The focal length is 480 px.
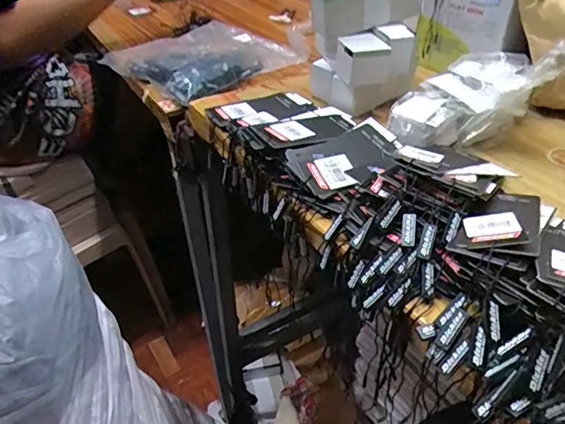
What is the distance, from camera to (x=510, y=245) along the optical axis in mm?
310

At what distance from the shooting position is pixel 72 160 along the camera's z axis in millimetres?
1035

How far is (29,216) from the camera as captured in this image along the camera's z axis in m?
0.555

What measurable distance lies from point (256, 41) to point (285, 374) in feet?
2.742

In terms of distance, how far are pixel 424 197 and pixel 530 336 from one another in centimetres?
12.6

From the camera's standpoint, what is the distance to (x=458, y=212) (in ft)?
1.160

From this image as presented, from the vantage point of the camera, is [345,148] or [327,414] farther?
[327,414]

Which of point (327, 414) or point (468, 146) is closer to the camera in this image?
point (468, 146)

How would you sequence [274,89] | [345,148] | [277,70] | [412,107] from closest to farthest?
[345,148] → [412,107] → [274,89] → [277,70]

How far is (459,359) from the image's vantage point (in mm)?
298

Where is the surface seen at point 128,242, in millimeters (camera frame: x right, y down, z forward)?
(-393, 77, 1213)

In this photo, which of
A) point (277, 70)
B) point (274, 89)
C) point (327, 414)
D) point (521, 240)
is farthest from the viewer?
point (327, 414)

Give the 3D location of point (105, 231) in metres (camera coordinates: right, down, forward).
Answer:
(-0.431, 0.047, 1.163)

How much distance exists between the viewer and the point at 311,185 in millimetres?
411

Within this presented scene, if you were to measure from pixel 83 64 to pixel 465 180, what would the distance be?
94.1cm

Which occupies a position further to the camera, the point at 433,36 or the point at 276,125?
the point at 433,36

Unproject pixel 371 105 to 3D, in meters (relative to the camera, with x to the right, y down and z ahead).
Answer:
(0.104, -0.125, 0.559)

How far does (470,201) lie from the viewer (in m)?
0.375

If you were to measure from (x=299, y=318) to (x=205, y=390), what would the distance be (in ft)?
1.317

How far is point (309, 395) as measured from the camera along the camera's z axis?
101.3 centimetres

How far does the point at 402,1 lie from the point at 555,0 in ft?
0.510

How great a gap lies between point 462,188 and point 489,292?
9.2 cm

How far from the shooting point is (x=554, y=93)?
0.532 m
